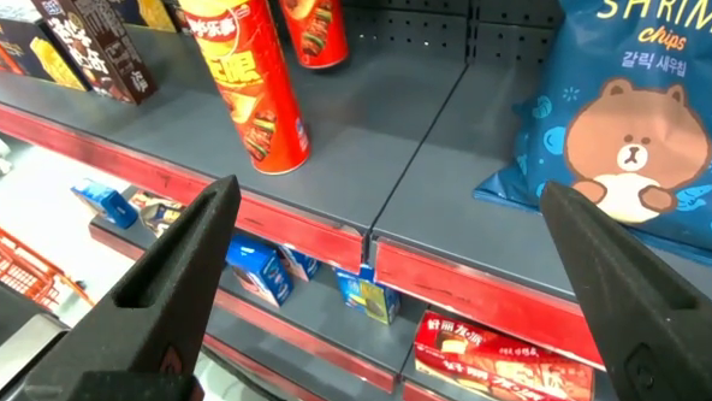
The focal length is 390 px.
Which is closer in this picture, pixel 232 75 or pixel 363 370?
pixel 232 75

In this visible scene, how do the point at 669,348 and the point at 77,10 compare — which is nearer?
the point at 669,348

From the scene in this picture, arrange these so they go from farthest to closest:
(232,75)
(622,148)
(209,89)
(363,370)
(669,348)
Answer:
(363,370) → (209,89) → (232,75) → (622,148) → (669,348)

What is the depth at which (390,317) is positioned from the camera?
68.7 centimetres

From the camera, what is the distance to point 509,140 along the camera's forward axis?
39.7 centimetres

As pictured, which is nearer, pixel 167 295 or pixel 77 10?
pixel 167 295

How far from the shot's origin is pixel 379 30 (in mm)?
527

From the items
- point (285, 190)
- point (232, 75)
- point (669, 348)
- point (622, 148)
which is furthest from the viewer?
point (285, 190)

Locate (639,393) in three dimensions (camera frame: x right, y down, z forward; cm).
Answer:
(5.7, 3.9, 7.8)

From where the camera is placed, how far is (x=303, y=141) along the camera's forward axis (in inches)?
16.12

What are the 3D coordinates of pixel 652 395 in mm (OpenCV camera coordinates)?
(57, 37, 74)

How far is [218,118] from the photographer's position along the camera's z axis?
1.637 feet

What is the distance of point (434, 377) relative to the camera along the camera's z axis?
63.6 cm

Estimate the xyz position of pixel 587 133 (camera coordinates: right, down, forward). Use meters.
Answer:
(0.160, -0.047, 0.269)

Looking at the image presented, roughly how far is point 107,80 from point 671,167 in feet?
2.051

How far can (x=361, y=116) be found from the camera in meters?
0.458

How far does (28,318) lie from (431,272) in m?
0.471

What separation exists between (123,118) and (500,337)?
1.967 feet

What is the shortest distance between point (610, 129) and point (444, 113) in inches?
7.76

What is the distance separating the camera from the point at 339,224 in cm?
36.2

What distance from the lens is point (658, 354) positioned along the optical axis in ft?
0.236

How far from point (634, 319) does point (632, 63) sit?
0.750 feet

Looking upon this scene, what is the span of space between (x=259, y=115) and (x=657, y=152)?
305mm
